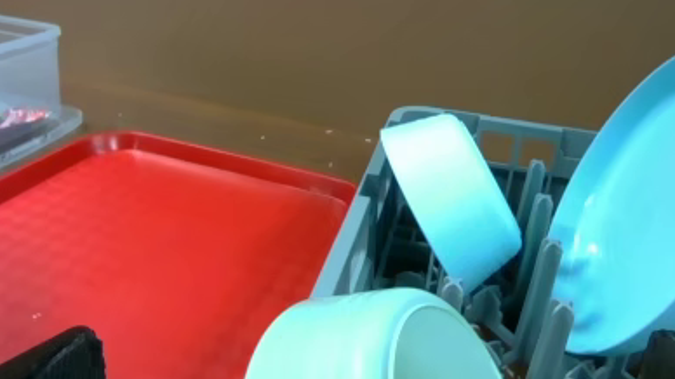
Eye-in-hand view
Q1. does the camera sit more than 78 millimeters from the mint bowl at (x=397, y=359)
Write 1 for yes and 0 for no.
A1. 1

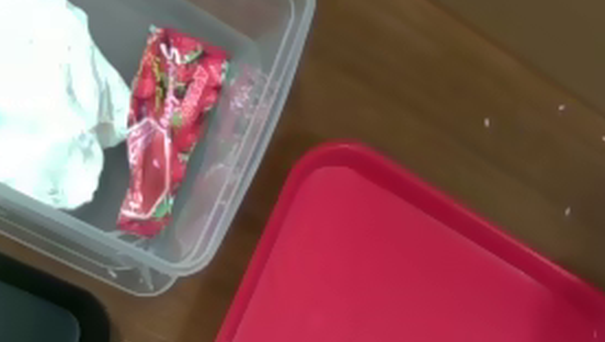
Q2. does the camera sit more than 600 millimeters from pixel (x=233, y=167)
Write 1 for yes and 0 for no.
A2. 0

